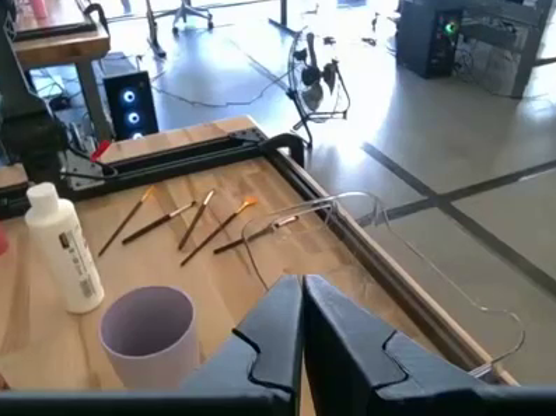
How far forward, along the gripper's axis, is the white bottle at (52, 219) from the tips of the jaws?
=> 33.8 cm
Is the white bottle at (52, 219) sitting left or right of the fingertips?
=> left
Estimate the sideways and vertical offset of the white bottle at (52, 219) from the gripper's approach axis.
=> 22.9 cm to the left and 10.7 cm down
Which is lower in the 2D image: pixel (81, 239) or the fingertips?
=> the fingertips
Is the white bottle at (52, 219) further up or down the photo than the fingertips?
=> up
